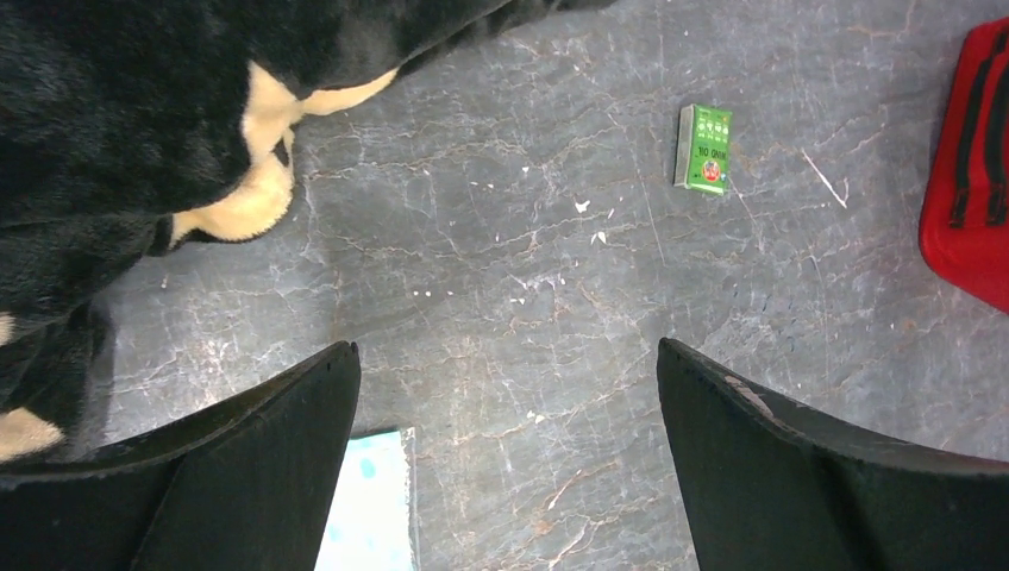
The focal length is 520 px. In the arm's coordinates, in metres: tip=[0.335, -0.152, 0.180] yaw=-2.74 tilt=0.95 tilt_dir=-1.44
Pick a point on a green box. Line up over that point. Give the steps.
Green box: pixel (706, 121)
Going straight down, the gripper lands at: (409, 323)
Offset right in the image ≈ 0.200 m
Offset up in the image ≈ 0.137 m
Image right, in the arm's axes = (cos(yaw), sin(yaw)) = (cos(-2.74), sin(-2.74)) = (-0.920, -0.391)
Image up, in the arm's axes = (-sin(yaw), cos(yaw)) = (0.391, -0.920)
Move = offset right × image right + offset up × image up = 0.200 × (-0.920, -0.391) + 0.137 × (0.391, -0.920) = (-0.130, -0.204) m
Target = tip + move = (0.335, -0.152) + (-0.130, -0.204) = (0.205, -0.356) m
Distance to move = √((-0.130)² + (-0.204)²) = 0.242 m
Lined up before moving (within 0.02 m)? 0.242 ≥ 0.02, so no
